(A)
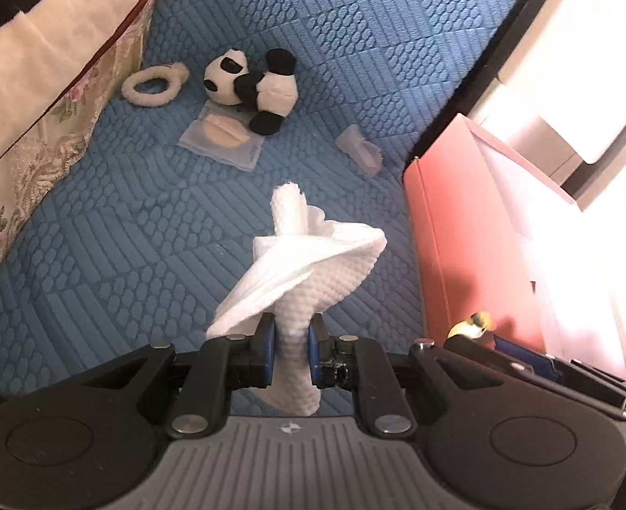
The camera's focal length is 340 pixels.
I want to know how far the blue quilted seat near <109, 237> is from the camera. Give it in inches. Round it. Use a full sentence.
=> Along the camera's viewing axis, the blue quilted seat near <109, 237> is 9 inches out.
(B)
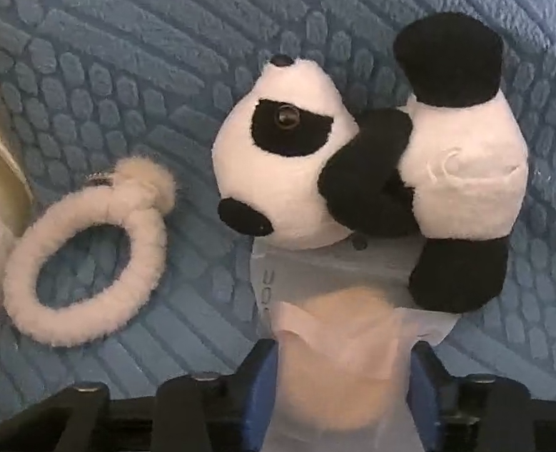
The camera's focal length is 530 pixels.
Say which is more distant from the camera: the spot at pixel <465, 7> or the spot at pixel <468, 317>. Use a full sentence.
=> Between the spot at pixel <465, 7> and the spot at pixel <468, 317>, the greater distance from the camera belongs to the spot at pixel <468, 317>.
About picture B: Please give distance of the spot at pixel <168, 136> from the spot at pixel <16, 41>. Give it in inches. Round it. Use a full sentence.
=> A straight line from the spot at pixel <168, 136> to the spot at pixel <16, 41> would be 2 inches long.
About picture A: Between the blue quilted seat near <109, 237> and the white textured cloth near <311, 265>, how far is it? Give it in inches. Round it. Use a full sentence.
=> The white textured cloth near <311, 265> and the blue quilted seat near <109, 237> are 7 inches apart.
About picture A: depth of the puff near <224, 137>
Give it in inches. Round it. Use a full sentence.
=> Measured from the camera, the puff near <224, 137> is 13 inches away.
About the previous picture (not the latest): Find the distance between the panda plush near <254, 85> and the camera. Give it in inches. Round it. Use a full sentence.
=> The camera depth at the panda plush near <254, 85> is 13 inches.
